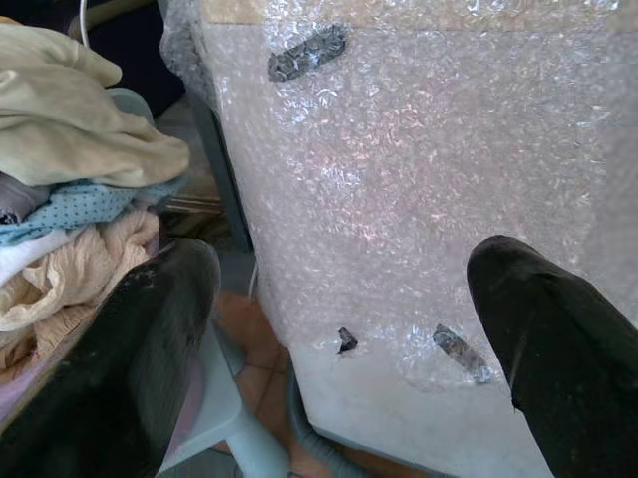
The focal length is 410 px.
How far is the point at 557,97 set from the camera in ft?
0.66

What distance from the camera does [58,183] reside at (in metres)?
0.34

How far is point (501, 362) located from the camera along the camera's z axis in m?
0.09

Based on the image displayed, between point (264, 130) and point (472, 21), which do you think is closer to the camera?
point (472, 21)

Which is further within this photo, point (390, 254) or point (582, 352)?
point (390, 254)

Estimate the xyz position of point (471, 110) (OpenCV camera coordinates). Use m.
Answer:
(0.079, -0.069, 0.215)

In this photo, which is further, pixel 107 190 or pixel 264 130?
pixel 107 190

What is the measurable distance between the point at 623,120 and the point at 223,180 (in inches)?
36.69

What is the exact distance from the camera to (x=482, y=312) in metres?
0.09

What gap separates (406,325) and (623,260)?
0.509ft

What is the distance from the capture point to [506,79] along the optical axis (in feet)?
0.67

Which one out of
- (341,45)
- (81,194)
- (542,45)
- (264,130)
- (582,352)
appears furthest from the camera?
(81,194)

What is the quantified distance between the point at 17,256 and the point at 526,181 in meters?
0.34

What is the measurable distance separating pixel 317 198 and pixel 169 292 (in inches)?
8.92

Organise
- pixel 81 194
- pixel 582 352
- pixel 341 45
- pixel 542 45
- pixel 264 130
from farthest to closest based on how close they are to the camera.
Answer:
pixel 81 194 > pixel 264 130 > pixel 341 45 > pixel 542 45 > pixel 582 352

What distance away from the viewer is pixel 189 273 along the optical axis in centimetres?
8.2

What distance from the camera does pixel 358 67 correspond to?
0.757 feet

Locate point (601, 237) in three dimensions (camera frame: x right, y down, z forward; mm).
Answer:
(162, -1, 233)

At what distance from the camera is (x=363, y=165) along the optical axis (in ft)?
0.86

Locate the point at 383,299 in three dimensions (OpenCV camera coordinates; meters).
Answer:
(0.049, 0.049, 0.328)

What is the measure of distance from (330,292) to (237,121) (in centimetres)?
15.9

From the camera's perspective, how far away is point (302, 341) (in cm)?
42.0

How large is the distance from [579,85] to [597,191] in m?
0.06
